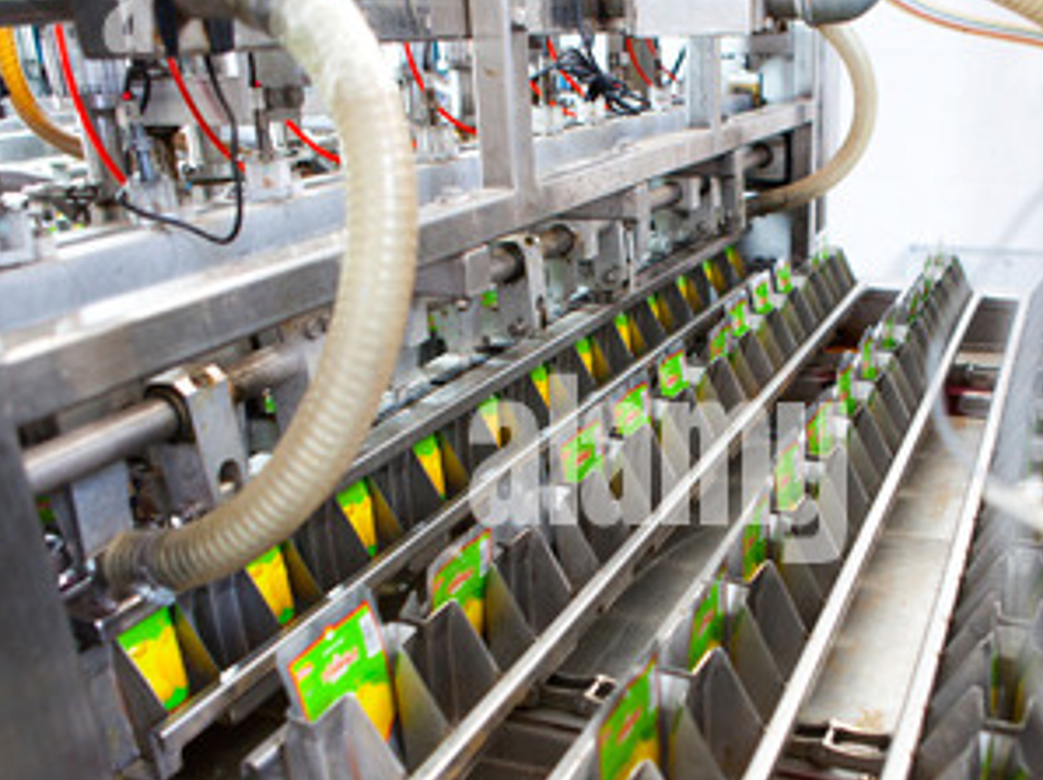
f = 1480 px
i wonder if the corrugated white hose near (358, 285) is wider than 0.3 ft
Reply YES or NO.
NO

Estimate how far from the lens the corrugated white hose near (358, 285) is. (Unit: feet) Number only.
3.7

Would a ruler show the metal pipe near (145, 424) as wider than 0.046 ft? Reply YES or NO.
YES

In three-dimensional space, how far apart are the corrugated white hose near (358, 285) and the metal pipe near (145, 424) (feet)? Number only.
0.9

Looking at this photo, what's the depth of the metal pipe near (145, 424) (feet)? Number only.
4.1

